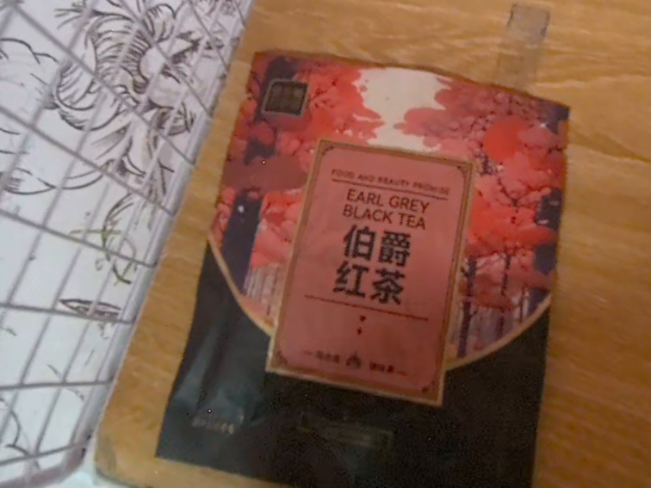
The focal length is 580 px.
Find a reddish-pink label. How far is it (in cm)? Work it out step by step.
Position in the image: (385, 206)
Opposite edges: (290, 256), (454, 283)
Size in pixels = √((454 − 290)² + (283 − 256)²) = 166 px
Actual size ≈ 3.6 cm
Depth = focal length × actual size ÷ size in pixels = 580 × 3.6 ÷ 166 = 12.6 cm
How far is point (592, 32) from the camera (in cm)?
14.6
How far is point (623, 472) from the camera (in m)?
0.119
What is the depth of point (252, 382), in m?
0.124
